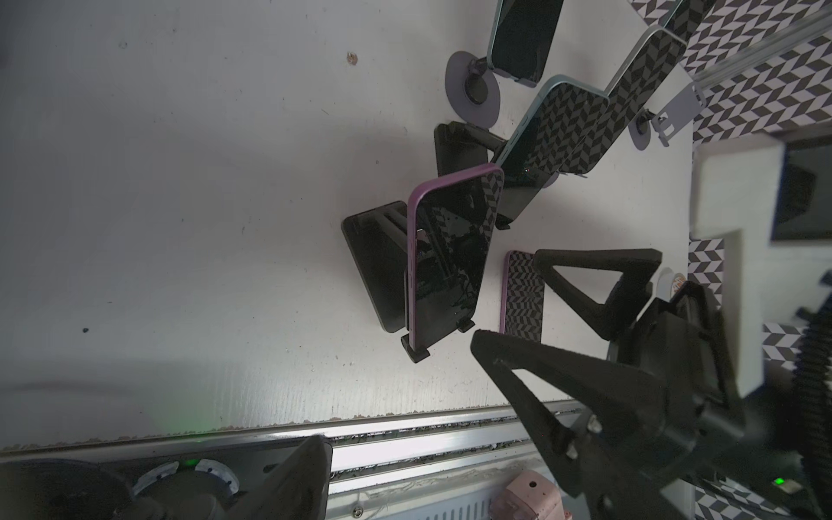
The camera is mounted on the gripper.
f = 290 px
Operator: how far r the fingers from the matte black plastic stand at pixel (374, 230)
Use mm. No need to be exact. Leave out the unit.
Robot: 229
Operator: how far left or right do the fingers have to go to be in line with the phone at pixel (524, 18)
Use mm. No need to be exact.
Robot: 78 right
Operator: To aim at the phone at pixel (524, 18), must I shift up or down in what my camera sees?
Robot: up
